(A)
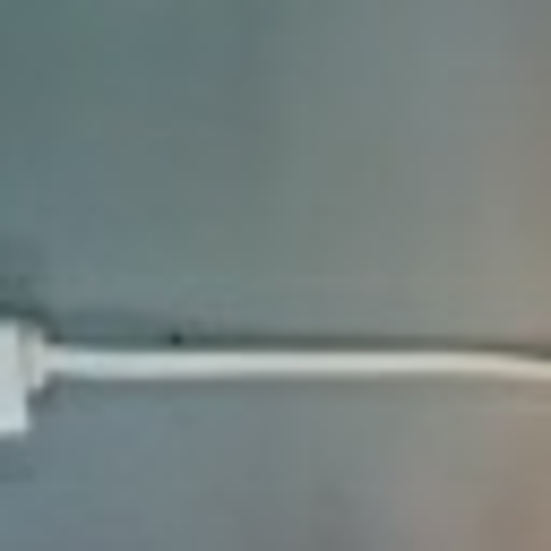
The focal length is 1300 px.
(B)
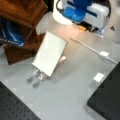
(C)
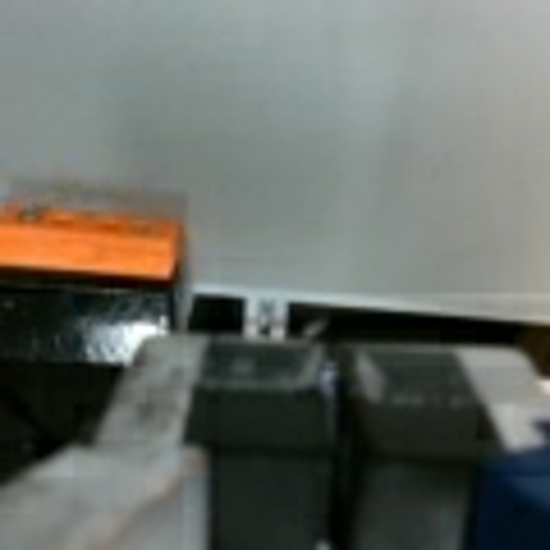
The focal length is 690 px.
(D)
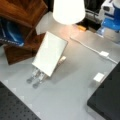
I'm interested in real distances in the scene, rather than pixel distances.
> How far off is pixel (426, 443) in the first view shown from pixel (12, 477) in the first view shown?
114 millimetres.
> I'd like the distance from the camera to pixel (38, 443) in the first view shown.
356 millimetres.
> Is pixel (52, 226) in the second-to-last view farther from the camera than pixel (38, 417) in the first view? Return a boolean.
False
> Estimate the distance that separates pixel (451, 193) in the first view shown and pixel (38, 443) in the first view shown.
131 millimetres.
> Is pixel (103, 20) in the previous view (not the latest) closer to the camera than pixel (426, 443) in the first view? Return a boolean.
True
